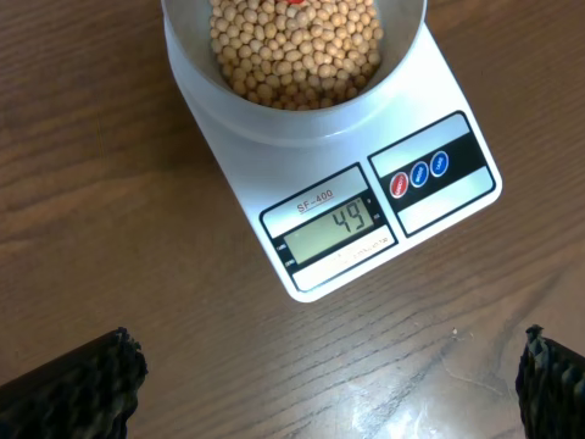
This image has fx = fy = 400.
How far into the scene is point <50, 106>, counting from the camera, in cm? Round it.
Around 26 cm.

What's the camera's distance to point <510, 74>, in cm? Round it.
It's roughly 26 cm from the lens.

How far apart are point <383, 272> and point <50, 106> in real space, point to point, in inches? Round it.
It comes to 9 in.

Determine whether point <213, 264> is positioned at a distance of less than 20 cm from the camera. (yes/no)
no

